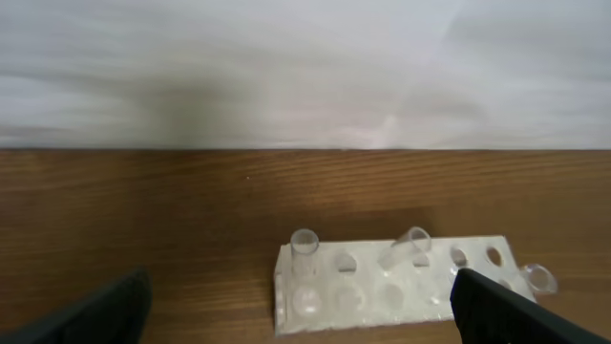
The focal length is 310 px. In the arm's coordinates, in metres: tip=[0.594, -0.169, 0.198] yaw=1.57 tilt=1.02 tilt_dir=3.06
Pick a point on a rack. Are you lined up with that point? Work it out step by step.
Rack: pixel (383, 292)
Where the gripper would land, going straight down: (275, 325)
Error right in the picture ≈ 0.071 m
Error up in the picture ≈ 0.023 m
Picture right, in the arm's axes = (cos(yaw), sin(yaw)) = (cos(1.57), sin(1.57)) = (0.001, 1.000)
Picture up, in the arm's axes = (-sin(yaw), cos(yaw)) = (-1.000, 0.001)
Move = error right · picture right + error up · picture up = 0.071 · (0.001, 1.000) + 0.023 · (-1.000, 0.001) = (-0.023, 0.071) m
Target = tip + move = (0.594, -0.169) + (-0.023, 0.071) = (0.571, -0.098) m
Distance to move = √((-0.023)² + 0.071²) = 0.075 m
Lined up (within 0.02 m)? 0.075 ≥ 0.02, so no
